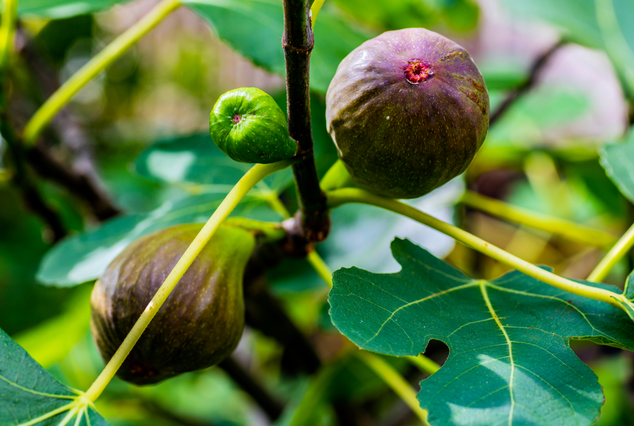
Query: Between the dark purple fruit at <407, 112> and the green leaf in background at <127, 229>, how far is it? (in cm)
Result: 14.5
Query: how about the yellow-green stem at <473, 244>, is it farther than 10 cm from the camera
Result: Yes
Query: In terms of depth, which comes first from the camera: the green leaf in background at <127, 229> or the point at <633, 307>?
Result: point at <633, 307>
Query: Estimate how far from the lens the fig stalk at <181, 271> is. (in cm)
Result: 18.5
